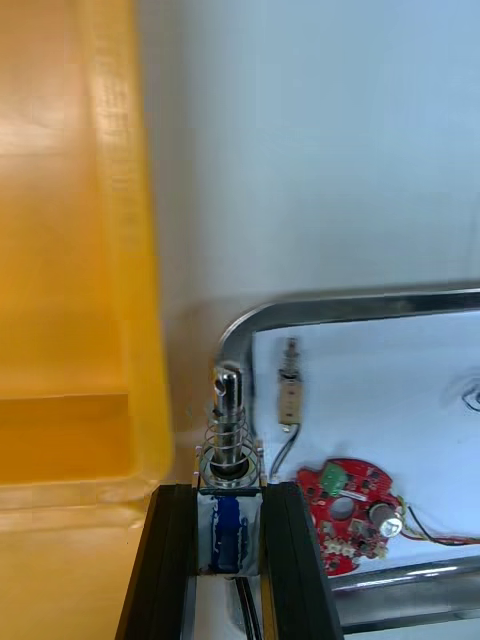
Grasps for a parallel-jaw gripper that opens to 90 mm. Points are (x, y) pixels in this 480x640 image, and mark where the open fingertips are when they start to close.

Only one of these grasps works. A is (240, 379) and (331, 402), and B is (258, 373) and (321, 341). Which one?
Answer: A

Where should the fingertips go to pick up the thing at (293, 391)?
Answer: [[257, 383], [315, 388]]

